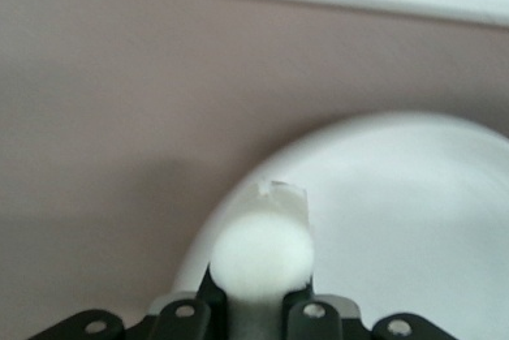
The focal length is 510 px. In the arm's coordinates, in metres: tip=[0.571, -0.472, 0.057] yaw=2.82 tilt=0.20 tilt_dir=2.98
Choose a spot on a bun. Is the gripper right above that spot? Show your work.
Bun: at (262, 254)
Going straight down, the gripper lands at: (261, 294)
Offset right in the image ≈ -0.004 m
Offset up in the image ≈ 0.028 m
Image right, in the arm's axes = (cos(yaw), sin(yaw)) = (cos(2.82), sin(2.82)) = (-0.949, 0.316)
Image up, in the arm's axes = (-sin(yaw), cos(yaw)) = (-0.316, -0.949)
Move = offset right × image right + offset up × image up = -0.004 × (-0.949, 0.316) + 0.028 × (-0.316, -0.949) = (-0.005, -0.028) m
New position = tip + move = (0.571, -0.472) + (-0.005, -0.028) = (0.566, -0.500) m
Length of the move = √((-0.005)² + (-0.028)²) = 0.028 m
Lined up (within 0.02 m)? 0.028 ≥ 0.02, so no
